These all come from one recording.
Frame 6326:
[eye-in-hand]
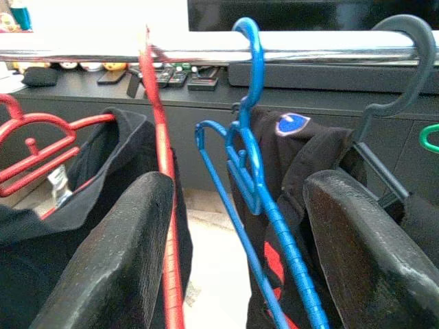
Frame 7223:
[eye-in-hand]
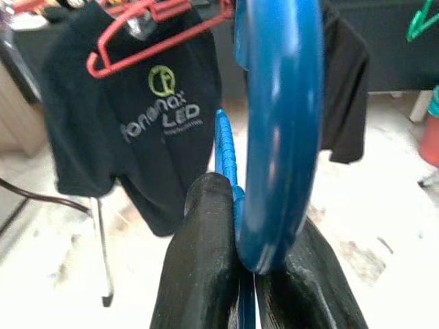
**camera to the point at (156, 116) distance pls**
0.514 m

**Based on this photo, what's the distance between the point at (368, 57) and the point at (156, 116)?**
0.358 m

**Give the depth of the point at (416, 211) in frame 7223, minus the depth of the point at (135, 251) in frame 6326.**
0.908 m

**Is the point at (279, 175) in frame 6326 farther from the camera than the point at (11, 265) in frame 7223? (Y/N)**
N

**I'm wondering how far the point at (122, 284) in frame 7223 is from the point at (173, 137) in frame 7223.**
0.570 m

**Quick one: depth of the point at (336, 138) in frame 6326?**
0.249 m

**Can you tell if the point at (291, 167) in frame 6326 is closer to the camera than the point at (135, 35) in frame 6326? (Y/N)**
N

